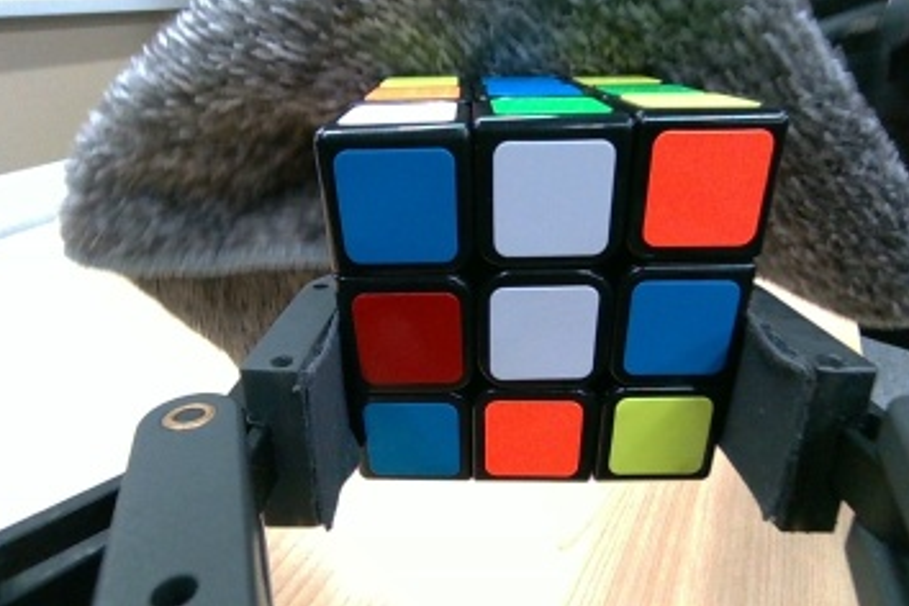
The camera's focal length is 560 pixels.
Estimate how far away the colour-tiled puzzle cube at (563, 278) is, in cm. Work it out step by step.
Physical span ~ 5.8 cm
Edges: (340, 278), (751, 278)
Span in the image = 751 - 340 = 411 px
Depth = focal length * physical span / span in the image = 560 * 5.8 / 411 = 7.9 cm
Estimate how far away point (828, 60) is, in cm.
10.7
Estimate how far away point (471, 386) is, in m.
0.088
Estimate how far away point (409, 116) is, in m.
0.073
